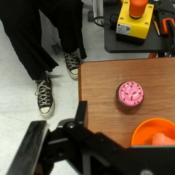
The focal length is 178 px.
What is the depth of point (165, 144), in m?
0.286
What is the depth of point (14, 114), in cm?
108.8
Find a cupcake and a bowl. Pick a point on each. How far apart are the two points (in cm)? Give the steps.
Cupcake: at (131, 94), depth ≈ 30.0 cm
Bowl: at (151, 127), depth ≈ 32.4 cm
Difference in the image plane ≈ 7.3 cm
Depth difference = 32.4 − 30.0 = 2.4 cm
Total distance = √(difference in the image plane² + depth difference²) = √(7.3² + 2.4²) = 7.7 cm
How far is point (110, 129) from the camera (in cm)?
32.7
